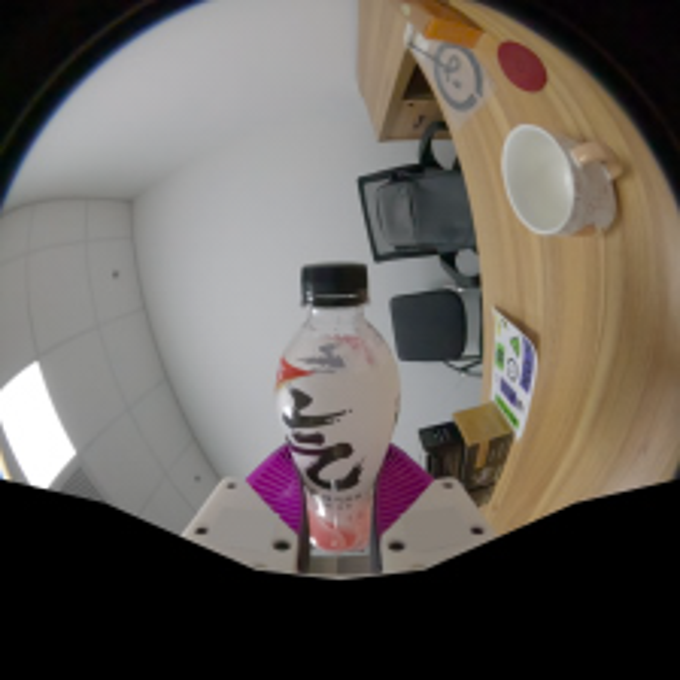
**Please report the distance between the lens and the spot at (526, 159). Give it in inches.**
Looks like 5.5 in.

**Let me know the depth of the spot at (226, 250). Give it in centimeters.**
Roughly 149.1 cm.

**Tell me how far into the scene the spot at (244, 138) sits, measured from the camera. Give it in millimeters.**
Depth: 1238 mm.

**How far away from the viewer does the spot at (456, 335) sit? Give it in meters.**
1.272 m, roughly.

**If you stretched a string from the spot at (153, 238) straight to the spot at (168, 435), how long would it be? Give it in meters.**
The distance is about 1.517 m.

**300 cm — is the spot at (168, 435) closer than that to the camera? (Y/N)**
Y

